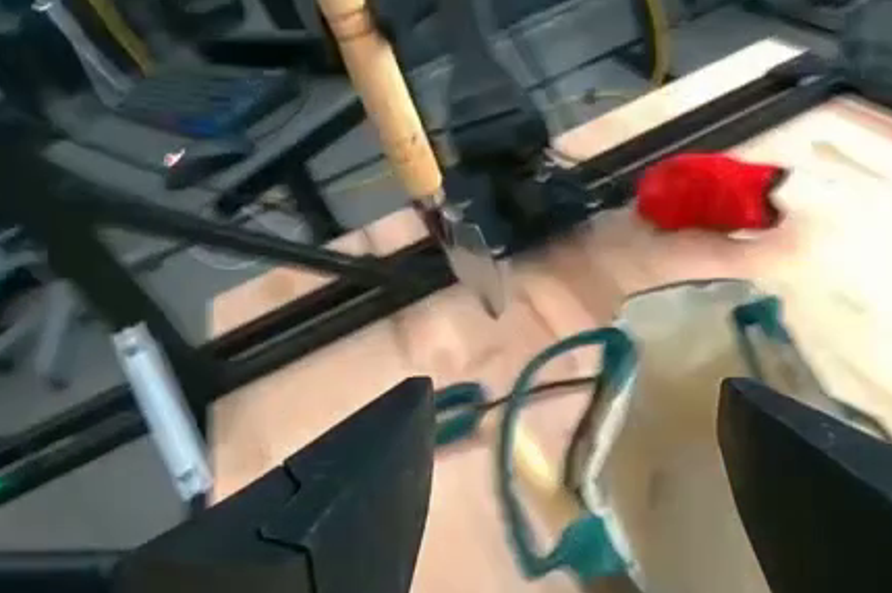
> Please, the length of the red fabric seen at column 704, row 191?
11.5 cm.
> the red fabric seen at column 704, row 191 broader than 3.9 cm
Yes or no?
Yes.
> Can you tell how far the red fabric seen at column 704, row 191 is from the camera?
58.8 cm.
